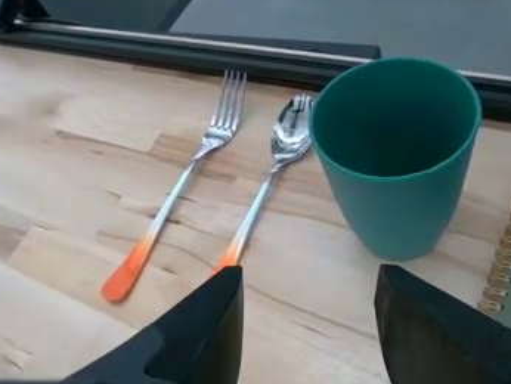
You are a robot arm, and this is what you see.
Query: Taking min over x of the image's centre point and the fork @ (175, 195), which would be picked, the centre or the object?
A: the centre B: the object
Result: B
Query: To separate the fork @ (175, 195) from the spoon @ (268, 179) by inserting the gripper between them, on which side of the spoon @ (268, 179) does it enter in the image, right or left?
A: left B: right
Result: A
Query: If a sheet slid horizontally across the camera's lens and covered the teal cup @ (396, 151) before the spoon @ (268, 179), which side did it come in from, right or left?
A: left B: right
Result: B
